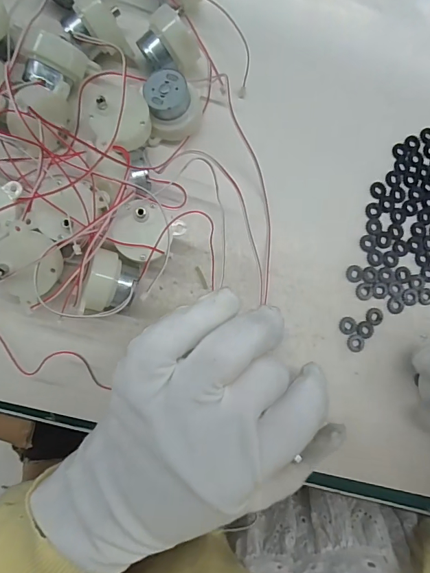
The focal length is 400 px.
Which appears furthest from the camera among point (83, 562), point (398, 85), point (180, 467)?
point (398, 85)

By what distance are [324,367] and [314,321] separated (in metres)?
0.028

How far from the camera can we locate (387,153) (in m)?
0.258

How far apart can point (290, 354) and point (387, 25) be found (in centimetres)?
22.7

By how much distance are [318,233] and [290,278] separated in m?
0.033

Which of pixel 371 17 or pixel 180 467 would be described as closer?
pixel 180 467

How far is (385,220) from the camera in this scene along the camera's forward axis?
0.254 metres

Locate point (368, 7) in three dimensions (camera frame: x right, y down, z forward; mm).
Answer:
(102, -186, 266)

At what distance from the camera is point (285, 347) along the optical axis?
239 mm

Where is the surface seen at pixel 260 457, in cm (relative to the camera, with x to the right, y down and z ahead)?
(2.0, 7.3, 17.2)

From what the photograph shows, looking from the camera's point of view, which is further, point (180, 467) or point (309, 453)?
point (309, 453)

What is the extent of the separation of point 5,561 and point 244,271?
190mm

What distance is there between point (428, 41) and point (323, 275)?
17.6 cm

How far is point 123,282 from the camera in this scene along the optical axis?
20.6 cm

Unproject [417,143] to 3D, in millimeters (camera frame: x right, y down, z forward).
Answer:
(132, -93, 261)

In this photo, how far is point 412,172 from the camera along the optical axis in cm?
25.9

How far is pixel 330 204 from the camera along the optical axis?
25.1 centimetres

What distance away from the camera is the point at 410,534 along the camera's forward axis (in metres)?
0.284

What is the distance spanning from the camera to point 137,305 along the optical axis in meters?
0.231

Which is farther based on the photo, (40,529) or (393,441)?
(393,441)

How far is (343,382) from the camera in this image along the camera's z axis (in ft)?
0.797

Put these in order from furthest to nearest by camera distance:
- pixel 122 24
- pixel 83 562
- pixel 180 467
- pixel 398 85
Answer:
pixel 398 85 → pixel 122 24 → pixel 83 562 → pixel 180 467

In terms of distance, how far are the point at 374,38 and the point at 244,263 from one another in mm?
173
